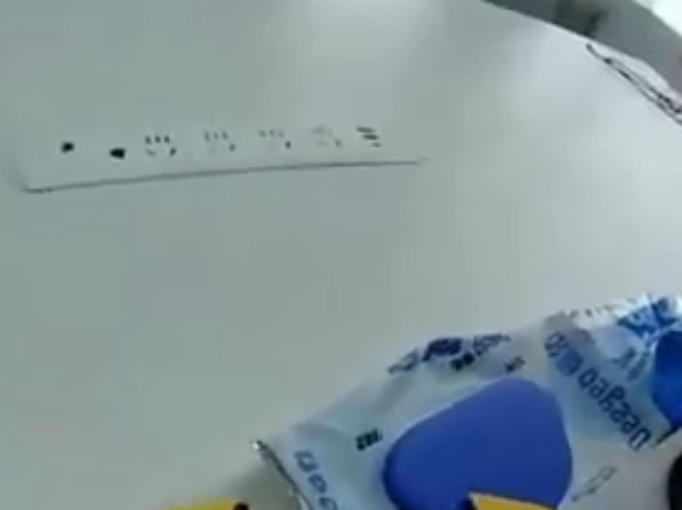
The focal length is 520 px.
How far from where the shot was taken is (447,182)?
15.69 inches

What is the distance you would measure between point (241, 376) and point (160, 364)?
0.120 ft

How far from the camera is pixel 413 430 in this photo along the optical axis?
8.65 inches

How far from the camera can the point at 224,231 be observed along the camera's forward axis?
281 mm

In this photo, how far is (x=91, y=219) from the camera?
10.01 inches

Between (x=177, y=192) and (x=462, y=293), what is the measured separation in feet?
0.596

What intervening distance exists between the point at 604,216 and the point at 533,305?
0.679ft

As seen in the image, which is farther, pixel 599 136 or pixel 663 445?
pixel 599 136

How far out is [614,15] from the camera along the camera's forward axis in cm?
206.3

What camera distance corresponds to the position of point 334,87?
45.5 cm

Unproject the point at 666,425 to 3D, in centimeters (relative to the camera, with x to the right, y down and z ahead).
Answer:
(21.0, 10.8, 27.2)

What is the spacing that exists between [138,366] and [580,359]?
23.9cm

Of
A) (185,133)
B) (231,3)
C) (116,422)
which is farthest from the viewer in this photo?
(231,3)

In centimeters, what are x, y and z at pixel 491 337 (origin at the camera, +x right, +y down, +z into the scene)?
(8.5, 4.6, 27.9)

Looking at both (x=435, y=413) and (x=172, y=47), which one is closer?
(x=435, y=413)

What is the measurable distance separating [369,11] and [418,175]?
0.411 meters

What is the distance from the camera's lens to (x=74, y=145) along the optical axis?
289mm

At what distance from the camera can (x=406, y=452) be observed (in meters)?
0.210

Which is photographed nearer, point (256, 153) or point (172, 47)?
point (256, 153)

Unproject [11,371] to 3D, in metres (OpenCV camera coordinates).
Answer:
(-0.140, 0.047, 0.182)

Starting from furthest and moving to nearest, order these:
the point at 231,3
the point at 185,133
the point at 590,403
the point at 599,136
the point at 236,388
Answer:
the point at 599,136, the point at 231,3, the point at 185,133, the point at 590,403, the point at 236,388

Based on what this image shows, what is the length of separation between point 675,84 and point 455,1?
105.8cm

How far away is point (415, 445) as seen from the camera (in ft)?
0.700
